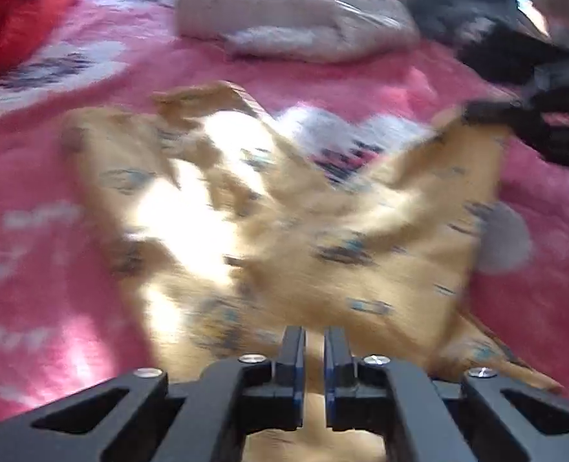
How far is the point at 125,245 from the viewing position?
0.247 metres

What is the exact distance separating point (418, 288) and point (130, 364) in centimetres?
14.3

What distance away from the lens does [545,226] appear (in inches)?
12.12

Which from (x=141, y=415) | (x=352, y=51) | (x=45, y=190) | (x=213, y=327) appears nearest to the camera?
(x=141, y=415)

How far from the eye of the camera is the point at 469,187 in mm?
285

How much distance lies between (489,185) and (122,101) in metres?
0.313

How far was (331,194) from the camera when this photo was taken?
300 mm

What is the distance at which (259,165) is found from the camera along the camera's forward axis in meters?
0.322

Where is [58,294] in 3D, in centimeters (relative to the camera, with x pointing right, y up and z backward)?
(-11.5, -3.2, -22.5)

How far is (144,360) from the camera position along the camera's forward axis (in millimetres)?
200

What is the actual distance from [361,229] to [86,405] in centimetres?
20.2

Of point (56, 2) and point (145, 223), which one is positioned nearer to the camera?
point (145, 223)

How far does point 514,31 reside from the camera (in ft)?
1.734

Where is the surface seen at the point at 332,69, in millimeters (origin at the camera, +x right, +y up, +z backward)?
(50, 172, -491)

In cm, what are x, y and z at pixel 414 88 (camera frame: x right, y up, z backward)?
(12.8, 14.2, -45.5)

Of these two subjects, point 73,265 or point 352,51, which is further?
point 352,51

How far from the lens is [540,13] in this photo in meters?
1.270

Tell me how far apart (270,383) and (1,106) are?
42.9cm

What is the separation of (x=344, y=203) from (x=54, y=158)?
8.23 inches

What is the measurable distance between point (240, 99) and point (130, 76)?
14.0cm

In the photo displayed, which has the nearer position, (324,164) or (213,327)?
(213,327)

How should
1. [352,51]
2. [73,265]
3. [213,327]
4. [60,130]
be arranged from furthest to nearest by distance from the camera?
[352,51] → [60,130] → [73,265] → [213,327]

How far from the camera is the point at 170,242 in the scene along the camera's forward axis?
256mm
